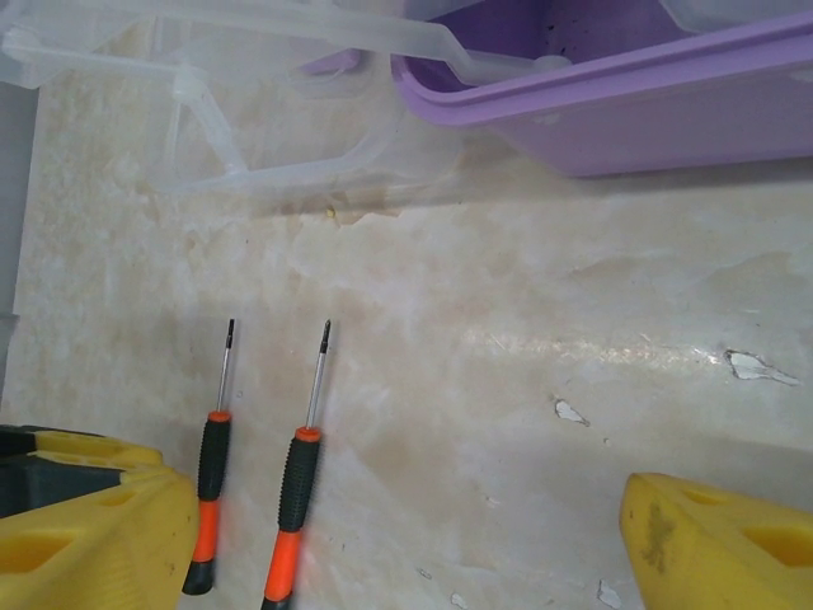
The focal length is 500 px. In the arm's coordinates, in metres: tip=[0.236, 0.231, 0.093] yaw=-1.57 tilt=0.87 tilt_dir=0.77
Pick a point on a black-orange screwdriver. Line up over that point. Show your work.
Black-orange screwdriver: pixel (302, 451)
Going straight down, the gripper lands at: (574, 449)
Offset right in the picture ≈ -0.119 m
Offset up in the picture ≈ -0.010 m
Picture right, in the arm's axes = (cos(yaw), sin(yaw)) = (cos(-1.57), sin(-1.57)) = (0.001, -1.000)
Picture up, in the arm's axes = (-sin(yaw), cos(yaw)) = (1.000, 0.001)
Move = offset right · picture right + offset up · picture up = -0.119 · (0.001, -1.000) + (-0.010) · (1.000, 0.001) = (-0.010, 0.119) m
New position = tip + move = (0.236, 0.231) + (-0.010, 0.119) = (0.226, 0.350) m
Distance to move = √((-0.010)² + 0.119²) = 0.119 m
Lined up already (within 0.02 m)? 0.119 ≥ 0.02, so no
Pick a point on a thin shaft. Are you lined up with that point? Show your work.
Thin shaft: pixel (325, 336)
Going straight down, the gripper lands at: (574, 449)
Offset right in the picture ≈ -0.110 m
Offset up in the picture ≈ 0.041 m
Picture right, in the arm's axes = (cos(yaw), sin(yaw)) = (cos(-1.57), sin(-1.57)) = (0.001, -1.000)
Picture up, in the arm's axes = (-sin(yaw), cos(yaw)) = (1.000, 0.001)
Move = offset right · picture right + offset up · picture up = -0.110 · (0.001, -1.000) + 0.041 · (1.000, 0.001) = (0.041, 0.110) m
New position = tip + move = (0.236, 0.231) + (0.041, 0.110) = (0.277, 0.341) m
Distance to move = √(0.041² + 0.110²) = 0.117 m
Lined up (within 0.02 m)? 0.117 ≥ 0.02, so no
